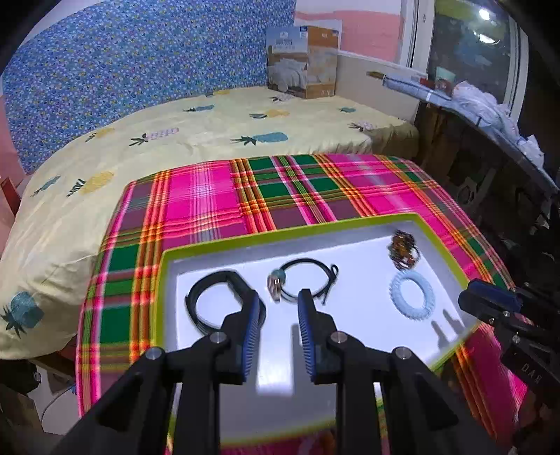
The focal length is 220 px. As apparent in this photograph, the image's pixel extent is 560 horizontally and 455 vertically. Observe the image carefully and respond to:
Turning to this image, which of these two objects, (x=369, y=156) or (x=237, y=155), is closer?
(x=369, y=156)

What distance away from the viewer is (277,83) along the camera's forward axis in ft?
3.925

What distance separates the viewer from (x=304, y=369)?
137 millimetres

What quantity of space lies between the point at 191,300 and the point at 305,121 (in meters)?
0.796

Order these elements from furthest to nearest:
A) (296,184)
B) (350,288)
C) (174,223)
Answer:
(296,184) → (174,223) → (350,288)

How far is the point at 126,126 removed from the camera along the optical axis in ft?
2.430

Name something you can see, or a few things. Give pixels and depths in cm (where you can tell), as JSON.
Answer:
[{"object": "black bangle", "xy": [214, 301]}, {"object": "brown beaded bracelet", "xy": [403, 249]}, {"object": "cardboard box", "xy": [301, 63], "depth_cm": 95.4}, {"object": "teal bead", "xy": [279, 274], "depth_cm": 17.7}, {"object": "pale blue spiral hair tie", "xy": [413, 296]}, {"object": "yellow pineapple sheet", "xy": [210, 126], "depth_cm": 68.4}]

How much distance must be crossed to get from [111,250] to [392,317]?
0.301 m

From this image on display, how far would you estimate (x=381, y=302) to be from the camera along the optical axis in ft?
0.576

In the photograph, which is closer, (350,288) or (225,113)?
(350,288)

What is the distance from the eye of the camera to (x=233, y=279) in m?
0.166

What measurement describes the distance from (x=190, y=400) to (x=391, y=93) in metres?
1.461

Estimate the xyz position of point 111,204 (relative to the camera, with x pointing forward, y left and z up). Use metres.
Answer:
(0.359, 0.357, 0.078)

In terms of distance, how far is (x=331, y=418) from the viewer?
0.360ft

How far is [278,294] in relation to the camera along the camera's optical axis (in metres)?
0.172

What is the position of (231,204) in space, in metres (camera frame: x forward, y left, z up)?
(0.258, 0.056, 0.044)

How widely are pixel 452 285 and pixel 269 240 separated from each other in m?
0.204

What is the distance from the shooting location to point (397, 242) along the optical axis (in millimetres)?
205
